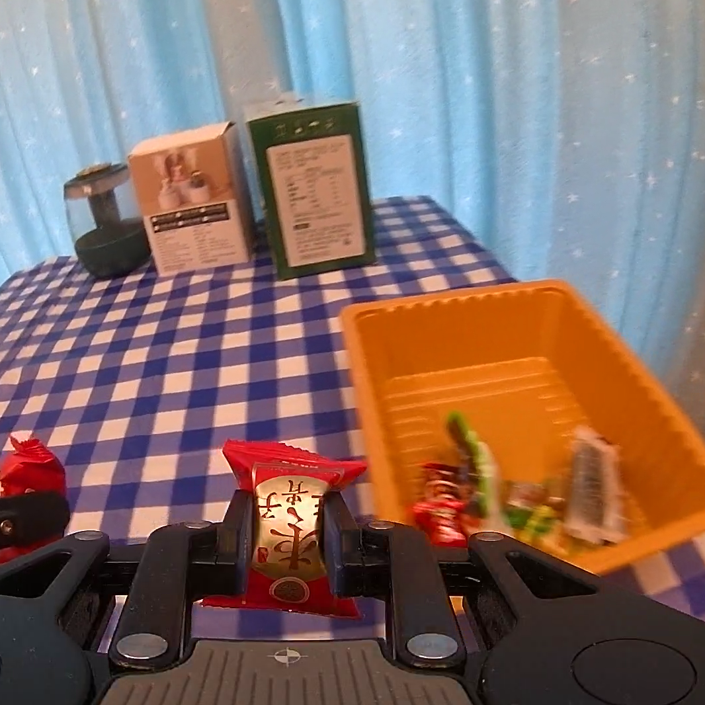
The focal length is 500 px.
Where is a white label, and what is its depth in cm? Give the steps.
Pixel: (315, 179)
Edges: (276, 207), (358, 193)
Size in pixels = √((358 − 276)² + (207 − 193)²) = 83 px
Real size ≈ 9.7 cm
Depth = focal length × real size ÷ size in pixels = 500 × 9.7 ÷ 83 = 58.4 cm
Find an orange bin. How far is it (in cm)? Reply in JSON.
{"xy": [524, 358], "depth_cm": 41.5}
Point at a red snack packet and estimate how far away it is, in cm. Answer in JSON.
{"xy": [289, 481], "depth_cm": 14.0}
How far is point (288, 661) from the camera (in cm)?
5.4
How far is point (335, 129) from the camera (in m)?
0.497
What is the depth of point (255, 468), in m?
0.145
